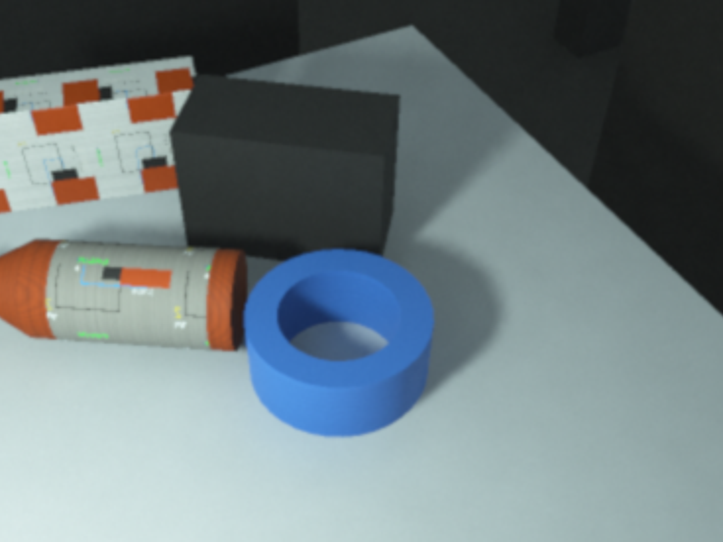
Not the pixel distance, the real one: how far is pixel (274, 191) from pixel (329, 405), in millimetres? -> 163 mm
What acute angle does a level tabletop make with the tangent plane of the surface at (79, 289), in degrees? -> 42 deg
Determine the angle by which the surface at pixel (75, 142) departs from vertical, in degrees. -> 0 deg
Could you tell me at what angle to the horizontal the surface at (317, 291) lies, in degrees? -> 90 deg
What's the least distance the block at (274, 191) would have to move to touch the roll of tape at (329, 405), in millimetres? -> 30 mm
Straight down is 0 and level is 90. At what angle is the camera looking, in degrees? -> 46 deg
